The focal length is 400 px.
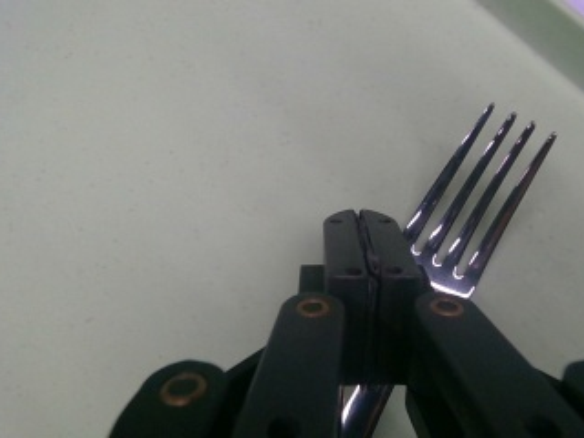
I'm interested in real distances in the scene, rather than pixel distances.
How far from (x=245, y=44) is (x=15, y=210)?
8.9 centimetres

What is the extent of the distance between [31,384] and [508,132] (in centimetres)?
15.7

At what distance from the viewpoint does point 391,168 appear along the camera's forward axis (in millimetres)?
118

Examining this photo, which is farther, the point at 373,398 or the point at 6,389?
the point at 6,389

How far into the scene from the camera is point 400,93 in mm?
123

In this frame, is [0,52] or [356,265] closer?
[356,265]

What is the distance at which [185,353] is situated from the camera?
4.48 inches

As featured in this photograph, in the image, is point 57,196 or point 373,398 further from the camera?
point 57,196

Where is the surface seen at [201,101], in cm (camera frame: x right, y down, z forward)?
(-2.9, -3.8, 13.1)

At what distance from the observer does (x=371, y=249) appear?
82 millimetres

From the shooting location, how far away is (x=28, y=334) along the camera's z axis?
0.393 ft

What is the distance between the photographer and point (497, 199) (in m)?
0.113

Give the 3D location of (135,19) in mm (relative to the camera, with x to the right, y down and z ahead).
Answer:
(-54, -69, 141)

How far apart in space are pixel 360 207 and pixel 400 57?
0.052 metres

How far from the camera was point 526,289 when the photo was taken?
4.19 inches

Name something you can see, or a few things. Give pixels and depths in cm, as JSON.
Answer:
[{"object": "fork", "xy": [449, 281], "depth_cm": 9.9}]

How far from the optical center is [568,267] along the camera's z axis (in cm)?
10.6

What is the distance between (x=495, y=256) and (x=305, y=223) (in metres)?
0.056
